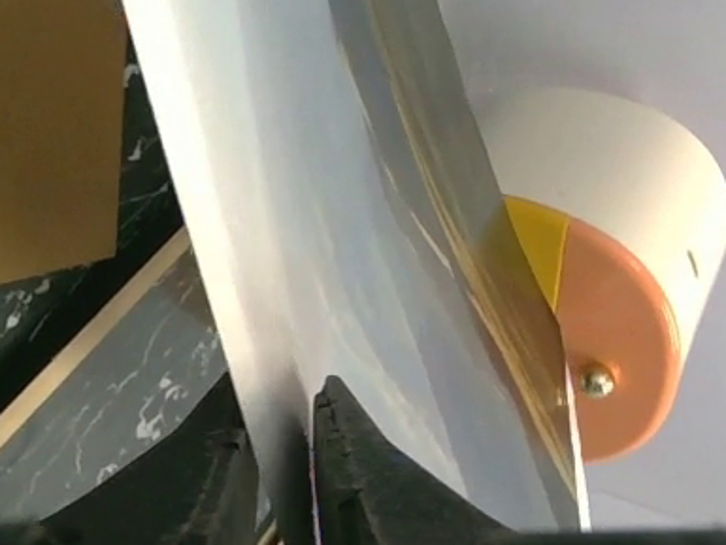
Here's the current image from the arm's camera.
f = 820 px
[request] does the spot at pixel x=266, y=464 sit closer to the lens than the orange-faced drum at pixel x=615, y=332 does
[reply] yes
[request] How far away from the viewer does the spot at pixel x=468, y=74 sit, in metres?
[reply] Close to 0.704 m.
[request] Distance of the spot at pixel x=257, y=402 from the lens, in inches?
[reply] Maybe 4.8 in.
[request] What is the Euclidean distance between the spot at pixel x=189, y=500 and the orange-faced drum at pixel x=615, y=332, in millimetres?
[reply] About 477 mm, straight-line.
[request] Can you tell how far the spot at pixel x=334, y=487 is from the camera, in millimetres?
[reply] I'd say 92 mm.
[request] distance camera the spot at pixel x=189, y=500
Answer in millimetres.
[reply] The spot at pixel x=189, y=500 sits about 86 mm away.
